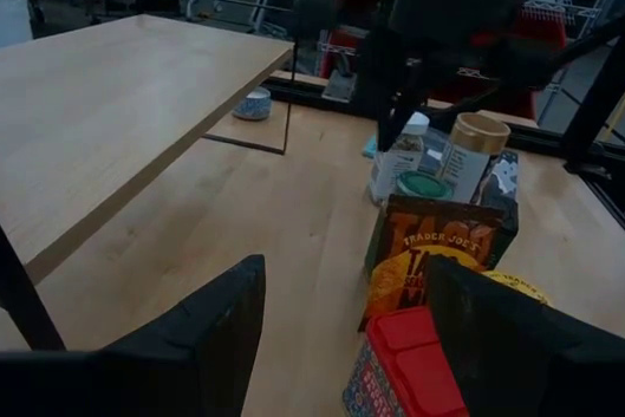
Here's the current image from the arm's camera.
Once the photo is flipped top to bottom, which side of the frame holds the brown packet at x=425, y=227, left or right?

right

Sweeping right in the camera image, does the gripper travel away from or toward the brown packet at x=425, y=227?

toward

